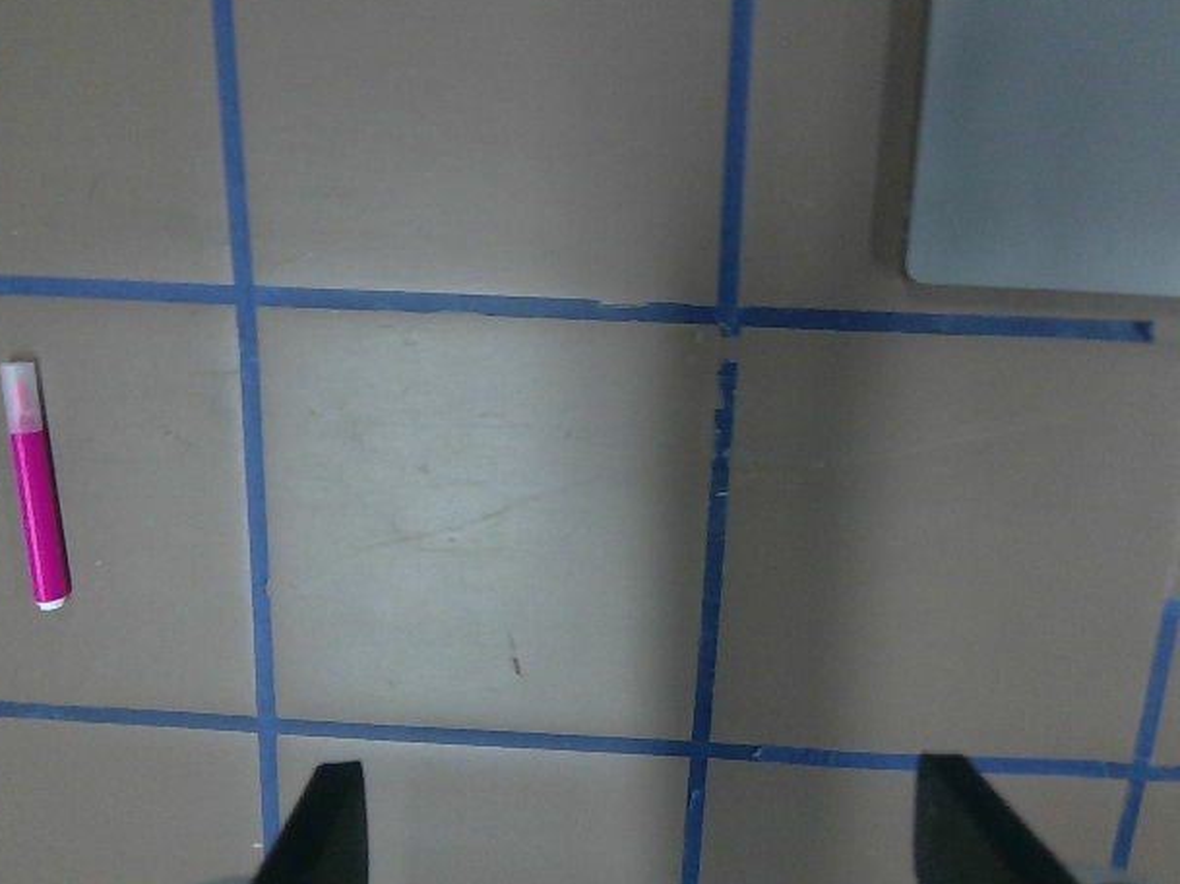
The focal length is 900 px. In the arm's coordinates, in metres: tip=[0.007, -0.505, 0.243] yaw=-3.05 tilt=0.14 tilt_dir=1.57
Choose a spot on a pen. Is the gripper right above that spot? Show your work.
Pen: pixel (33, 487)
Spot straight below the gripper: (601, 423)
Error right in the image ≈ -0.284 m
Error up in the image ≈ -0.027 m
Image right, in the arm's axes = (cos(yaw), sin(yaw)) = (cos(-3.05), sin(-3.05)) = (-0.996, -0.091)
Image up, in the arm's axes = (-sin(yaw), cos(yaw)) = (0.091, -0.996)
Move = error right · image right + error up · image up = -0.284 · (-0.996, -0.091) + (-0.027) · (0.091, -0.996) = (0.280, 0.053) m
Target = tip + move = (0.007, -0.505) + (0.280, 0.053) = (0.287, -0.452) m
Length of the move = √(0.280² + 0.053²) = 0.285 m
Lined up (within 0.02 m)? 0.285 ≥ 0.02, so no
